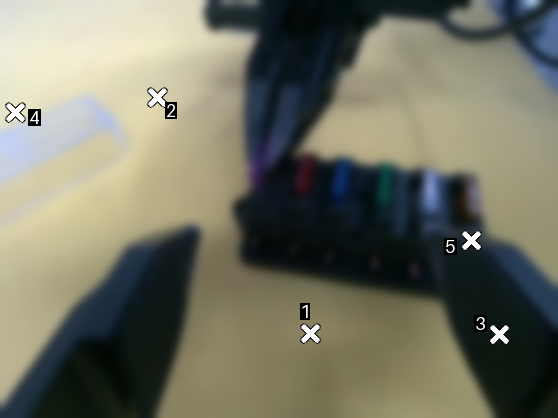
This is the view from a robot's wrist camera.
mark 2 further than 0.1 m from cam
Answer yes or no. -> Yes.
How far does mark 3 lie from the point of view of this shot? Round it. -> 0.07 m.
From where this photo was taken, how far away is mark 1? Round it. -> 0.14 m.
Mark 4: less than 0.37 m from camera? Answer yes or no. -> Yes.
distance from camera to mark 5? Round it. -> 0.08 m.
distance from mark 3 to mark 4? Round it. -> 0.28 m.
